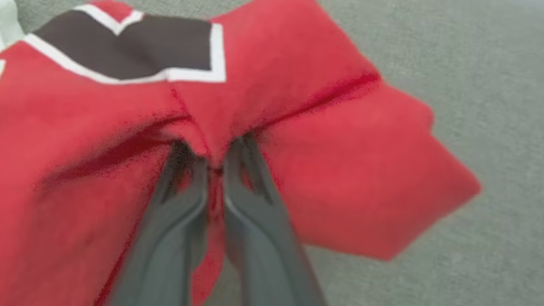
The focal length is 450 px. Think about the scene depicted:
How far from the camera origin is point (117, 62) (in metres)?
0.094

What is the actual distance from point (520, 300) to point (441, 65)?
0.141m

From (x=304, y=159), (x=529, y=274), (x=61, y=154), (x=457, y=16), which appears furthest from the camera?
(x=457, y=16)

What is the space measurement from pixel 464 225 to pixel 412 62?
10.6 cm

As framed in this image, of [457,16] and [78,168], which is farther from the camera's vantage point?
[457,16]

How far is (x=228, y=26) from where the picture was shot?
0.099 m

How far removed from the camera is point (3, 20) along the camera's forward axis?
233 mm

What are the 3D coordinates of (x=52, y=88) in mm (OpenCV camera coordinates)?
(-47, -14, 89)

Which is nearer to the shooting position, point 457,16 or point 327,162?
point 327,162

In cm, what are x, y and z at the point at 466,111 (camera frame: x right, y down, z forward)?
(11.4, -2.6, 27.8)

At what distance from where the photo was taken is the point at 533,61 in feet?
1.031

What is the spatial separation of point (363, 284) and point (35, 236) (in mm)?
166

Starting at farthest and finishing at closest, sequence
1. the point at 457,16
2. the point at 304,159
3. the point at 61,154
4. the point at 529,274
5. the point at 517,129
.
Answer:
1. the point at 457,16
2. the point at 517,129
3. the point at 529,274
4. the point at 304,159
5. the point at 61,154

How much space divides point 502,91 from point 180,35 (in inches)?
10.05

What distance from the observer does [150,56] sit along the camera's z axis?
0.093 meters

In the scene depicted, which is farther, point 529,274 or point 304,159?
point 529,274

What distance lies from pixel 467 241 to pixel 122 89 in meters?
0.204

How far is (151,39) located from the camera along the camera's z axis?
3.75 inches

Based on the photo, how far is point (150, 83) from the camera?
91mm

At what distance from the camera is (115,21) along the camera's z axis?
100 millimetres

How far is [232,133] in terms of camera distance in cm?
9.4

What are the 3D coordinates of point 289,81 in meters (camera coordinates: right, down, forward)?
(0.004, -0.016, 0.099)
